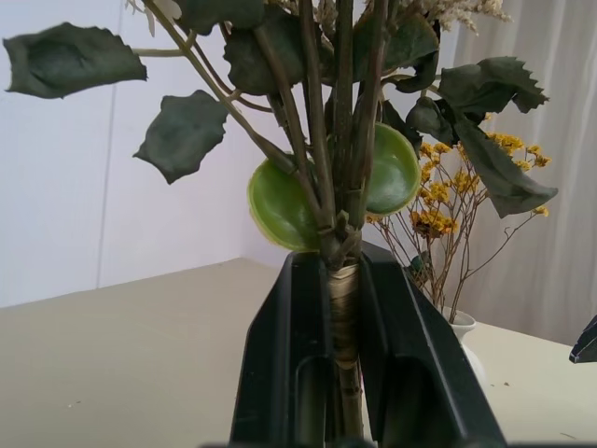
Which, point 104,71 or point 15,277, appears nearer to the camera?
point 104,71

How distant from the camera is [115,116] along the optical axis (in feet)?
1.927

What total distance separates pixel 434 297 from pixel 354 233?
0.260m

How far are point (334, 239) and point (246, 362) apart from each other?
35 mm

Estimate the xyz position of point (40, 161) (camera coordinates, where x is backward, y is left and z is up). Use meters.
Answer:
(-0.500, 0.354, 0.089)

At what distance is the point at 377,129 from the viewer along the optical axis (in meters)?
0.093

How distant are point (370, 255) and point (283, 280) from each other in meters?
0.022

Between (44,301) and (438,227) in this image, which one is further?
(44,301)

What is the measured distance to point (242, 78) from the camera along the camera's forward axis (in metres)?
0.085

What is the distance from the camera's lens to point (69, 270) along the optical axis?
565mm

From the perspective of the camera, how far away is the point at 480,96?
0.100 m

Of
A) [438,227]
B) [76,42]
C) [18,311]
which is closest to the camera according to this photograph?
[76,42]

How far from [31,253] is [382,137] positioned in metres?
0.577

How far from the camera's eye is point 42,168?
1.653 ft

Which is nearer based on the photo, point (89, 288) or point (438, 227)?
point (438, 227)

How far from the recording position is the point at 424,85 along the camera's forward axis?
0.337 feet

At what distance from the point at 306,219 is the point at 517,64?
0.071 m

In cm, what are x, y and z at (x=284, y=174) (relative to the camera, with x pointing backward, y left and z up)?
(-9.2, 0.4, 1.3)

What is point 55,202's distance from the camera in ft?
1.728

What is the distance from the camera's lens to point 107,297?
1.939ft

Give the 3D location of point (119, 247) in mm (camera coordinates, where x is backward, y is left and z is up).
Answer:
(-641, 312, -39)

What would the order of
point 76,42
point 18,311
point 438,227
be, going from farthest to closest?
point 18,311
point 438,227
point 76,42

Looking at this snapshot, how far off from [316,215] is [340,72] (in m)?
0.034
